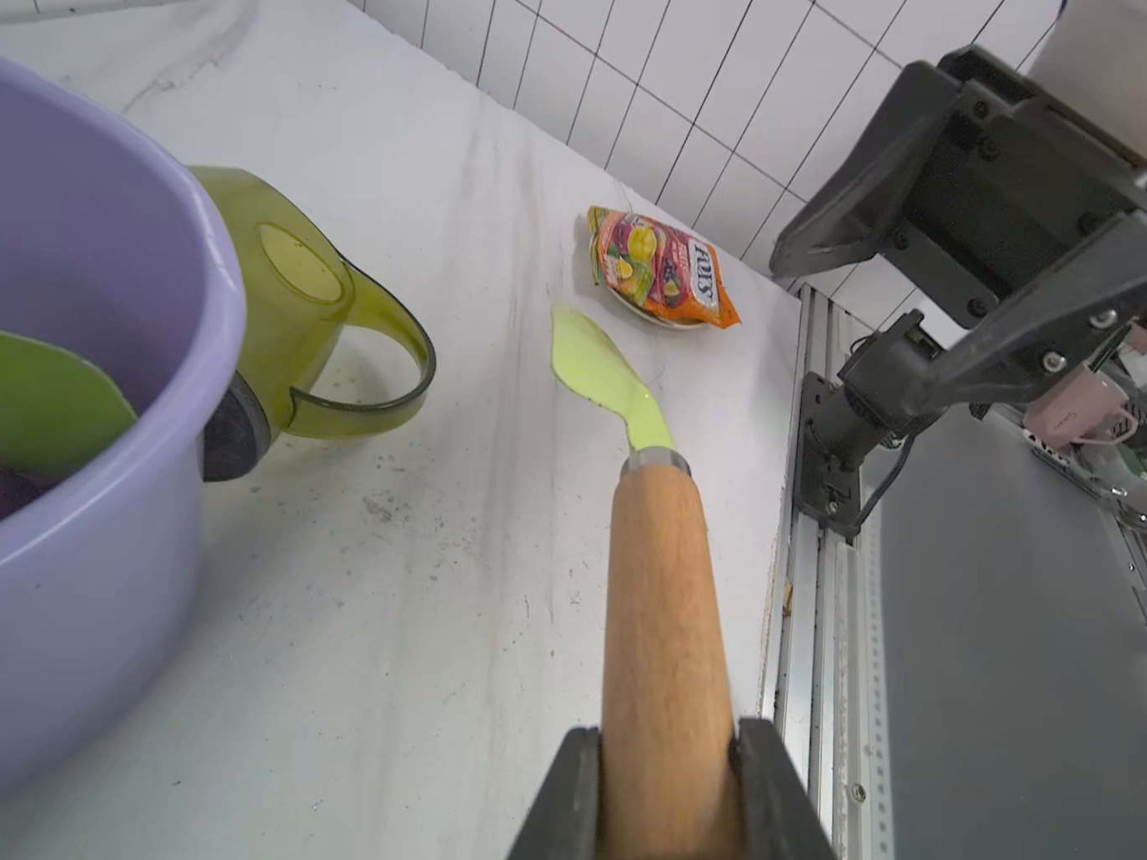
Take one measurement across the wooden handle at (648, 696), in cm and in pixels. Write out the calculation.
Physical span ~ 2.0 cm
Edges: (602, 702), (727, 688)
Apparent span = sqrt((727 - 602)**2 + (702 - 688)**2) = 126 px
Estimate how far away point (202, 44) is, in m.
0.49
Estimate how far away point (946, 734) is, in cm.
43.2
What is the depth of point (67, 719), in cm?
19.7
